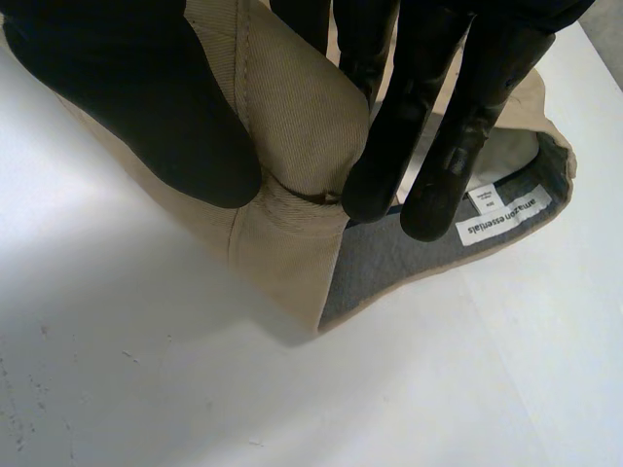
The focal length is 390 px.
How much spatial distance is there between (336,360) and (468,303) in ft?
0.37

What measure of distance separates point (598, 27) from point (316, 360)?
719mm

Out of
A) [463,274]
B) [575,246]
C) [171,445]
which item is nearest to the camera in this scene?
[171,445]

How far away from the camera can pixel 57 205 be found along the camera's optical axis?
0.16m

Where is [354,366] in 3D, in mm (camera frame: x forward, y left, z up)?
(193, -23, -68)

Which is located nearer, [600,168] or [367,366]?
[367,366]

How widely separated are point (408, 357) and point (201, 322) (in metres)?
0.12

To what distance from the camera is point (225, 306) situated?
6.79 inches

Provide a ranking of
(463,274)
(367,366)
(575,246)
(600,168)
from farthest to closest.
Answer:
(600,168) → (575,246) → (463,274) → (367,366)

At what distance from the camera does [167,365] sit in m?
0.15

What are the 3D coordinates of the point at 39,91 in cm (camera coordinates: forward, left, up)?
(17.1, 12.1, 6.2)

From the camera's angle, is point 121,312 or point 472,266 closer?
point 121,312

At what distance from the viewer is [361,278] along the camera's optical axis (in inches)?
8.41

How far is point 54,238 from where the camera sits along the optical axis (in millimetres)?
152

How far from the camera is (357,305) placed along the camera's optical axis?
0.21 m

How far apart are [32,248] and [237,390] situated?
0.10 m

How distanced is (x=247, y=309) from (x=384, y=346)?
0.08 meters

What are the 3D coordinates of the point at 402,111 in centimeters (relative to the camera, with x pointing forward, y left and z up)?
(12.7, -3.1, 3.9)

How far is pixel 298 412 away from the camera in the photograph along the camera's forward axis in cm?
17.2

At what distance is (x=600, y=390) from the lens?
11.11 inches

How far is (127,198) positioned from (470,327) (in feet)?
0.70

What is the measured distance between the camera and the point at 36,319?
14.0 centimetres
